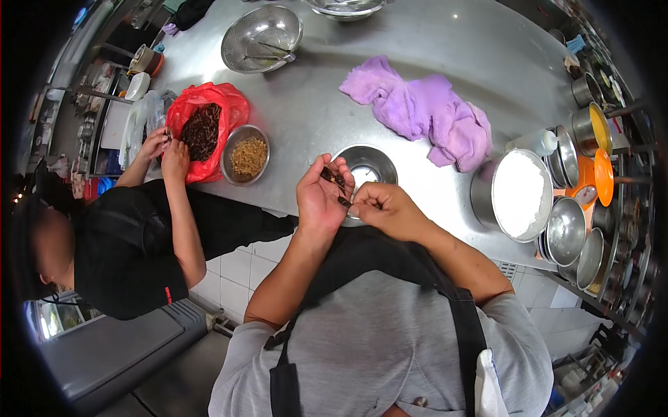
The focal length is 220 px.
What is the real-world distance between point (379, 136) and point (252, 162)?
324 millimetres

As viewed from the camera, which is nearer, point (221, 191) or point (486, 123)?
point (486, 123)

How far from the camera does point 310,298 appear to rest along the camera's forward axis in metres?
0.270

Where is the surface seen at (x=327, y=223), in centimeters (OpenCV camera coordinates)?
(-1.8, 1.6, 33.9)

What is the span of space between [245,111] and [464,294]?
0.638 m

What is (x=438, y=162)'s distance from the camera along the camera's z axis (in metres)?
0.456

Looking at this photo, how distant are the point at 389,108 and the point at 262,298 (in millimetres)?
468

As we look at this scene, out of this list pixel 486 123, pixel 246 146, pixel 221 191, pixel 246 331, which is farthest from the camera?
pixel 221 191

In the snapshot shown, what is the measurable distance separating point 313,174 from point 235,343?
1.000 feet

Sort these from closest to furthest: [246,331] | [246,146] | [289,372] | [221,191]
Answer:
[289,372]
[246,331]
[246,146]
[221,191]

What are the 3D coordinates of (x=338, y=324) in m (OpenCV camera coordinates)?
(-0.001, 0.121, 0.211)

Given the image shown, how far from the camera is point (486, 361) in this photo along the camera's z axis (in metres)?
0.129

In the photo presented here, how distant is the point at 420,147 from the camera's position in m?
0.469

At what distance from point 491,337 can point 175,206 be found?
25.44 inches

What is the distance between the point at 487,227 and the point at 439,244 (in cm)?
27.6

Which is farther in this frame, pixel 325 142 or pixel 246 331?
pixel 325 142

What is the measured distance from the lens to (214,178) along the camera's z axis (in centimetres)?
54.2

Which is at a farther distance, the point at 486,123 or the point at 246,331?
the point at 486,123

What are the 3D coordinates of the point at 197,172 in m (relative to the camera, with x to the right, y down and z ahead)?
(-0.384, -0.109, 0.478)

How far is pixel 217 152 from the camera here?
1.518ft

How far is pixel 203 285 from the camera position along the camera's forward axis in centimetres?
160.2

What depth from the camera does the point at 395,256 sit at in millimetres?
274

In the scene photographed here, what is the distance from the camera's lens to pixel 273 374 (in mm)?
164
